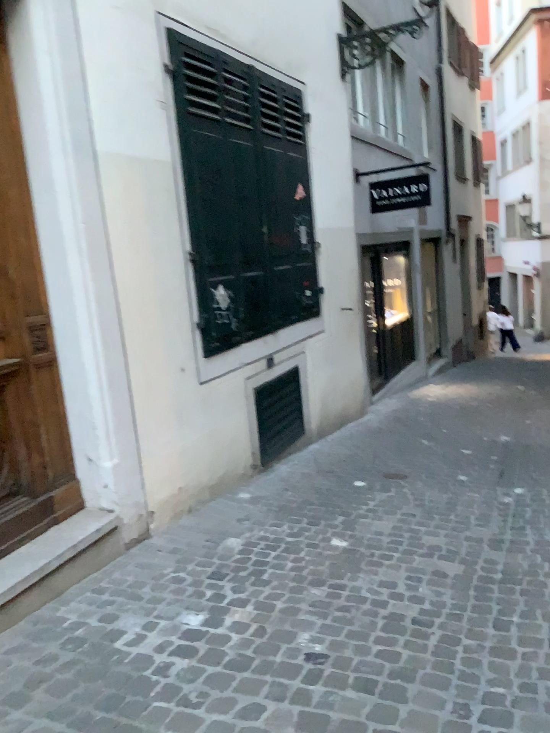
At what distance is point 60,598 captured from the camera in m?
2.75

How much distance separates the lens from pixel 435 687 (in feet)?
6.72

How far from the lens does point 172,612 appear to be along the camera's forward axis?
260 centimetres

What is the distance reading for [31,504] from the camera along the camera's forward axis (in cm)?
299

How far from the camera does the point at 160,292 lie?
3590mm

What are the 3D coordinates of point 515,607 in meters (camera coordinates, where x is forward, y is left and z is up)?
(2.56, -1.01, -1.04)

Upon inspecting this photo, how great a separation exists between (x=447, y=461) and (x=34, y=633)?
3295mm

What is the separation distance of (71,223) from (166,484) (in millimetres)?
1581

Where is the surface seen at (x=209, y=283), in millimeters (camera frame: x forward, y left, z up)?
(4090, 431, 501)

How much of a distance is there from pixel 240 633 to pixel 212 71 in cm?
345

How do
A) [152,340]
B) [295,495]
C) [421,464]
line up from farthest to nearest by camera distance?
[421,464], [295,495], [152,340]

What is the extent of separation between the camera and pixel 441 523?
354cm

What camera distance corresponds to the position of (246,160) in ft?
14.9

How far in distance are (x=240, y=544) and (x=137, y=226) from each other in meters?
1.83

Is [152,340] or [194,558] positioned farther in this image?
[152,340]

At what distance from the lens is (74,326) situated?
310 cm

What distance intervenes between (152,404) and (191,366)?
0.49 metres

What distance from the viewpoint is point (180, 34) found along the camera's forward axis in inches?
149

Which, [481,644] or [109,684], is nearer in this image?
[109,684]

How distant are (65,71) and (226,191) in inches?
60.0

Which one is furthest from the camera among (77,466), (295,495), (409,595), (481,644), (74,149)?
(295,495)

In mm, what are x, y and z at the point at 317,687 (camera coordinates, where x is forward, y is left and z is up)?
(2064, -149, -1108)
